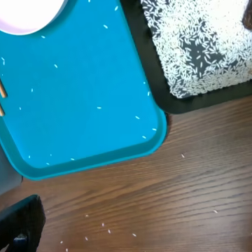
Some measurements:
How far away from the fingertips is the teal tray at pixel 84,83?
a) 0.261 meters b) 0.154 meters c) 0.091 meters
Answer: a
